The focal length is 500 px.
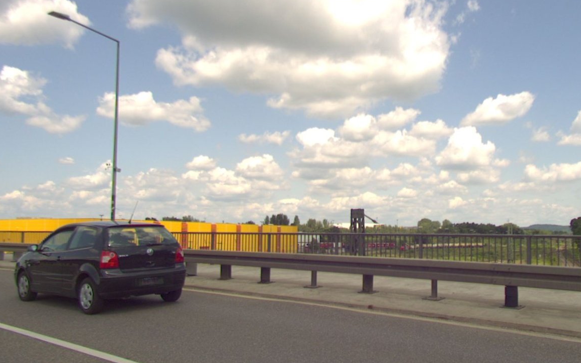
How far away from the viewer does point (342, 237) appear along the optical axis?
12764 millimetres

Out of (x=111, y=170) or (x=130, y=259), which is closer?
(x=130, y=259)

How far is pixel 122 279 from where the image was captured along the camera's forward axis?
7881mm

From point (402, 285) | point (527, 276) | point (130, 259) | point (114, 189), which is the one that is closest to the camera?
point (527, 276)

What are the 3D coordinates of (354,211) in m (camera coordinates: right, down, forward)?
(2.19, 0.99, 16.66)

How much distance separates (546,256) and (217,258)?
615 centimetres

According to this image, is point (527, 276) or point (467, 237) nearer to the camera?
point (527, 276)

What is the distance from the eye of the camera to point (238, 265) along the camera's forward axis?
1077 centimetres

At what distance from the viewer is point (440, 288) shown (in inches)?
357

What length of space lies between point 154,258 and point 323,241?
6340 millimetres

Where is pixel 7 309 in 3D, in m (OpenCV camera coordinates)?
(-4.79, 2.15, 9.17)

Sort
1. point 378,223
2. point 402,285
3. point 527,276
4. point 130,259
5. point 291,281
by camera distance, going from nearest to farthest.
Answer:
point 527,276, point 130,259, point 402,285, point 291,281, point 378,223

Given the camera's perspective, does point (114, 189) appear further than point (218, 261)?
Yes

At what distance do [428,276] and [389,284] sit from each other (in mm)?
2222

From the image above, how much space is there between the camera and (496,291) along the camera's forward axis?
28.0 feet

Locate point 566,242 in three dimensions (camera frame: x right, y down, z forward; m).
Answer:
(5.17, 1.10, 8.81)

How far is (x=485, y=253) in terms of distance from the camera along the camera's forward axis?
1006 cm

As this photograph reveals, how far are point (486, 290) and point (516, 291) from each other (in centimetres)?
52

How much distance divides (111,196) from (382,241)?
1263cm

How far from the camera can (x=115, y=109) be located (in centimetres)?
2092

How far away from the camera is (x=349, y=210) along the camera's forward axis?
16.6m

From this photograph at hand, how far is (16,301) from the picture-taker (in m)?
10.1

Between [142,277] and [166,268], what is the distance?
1.15 feet
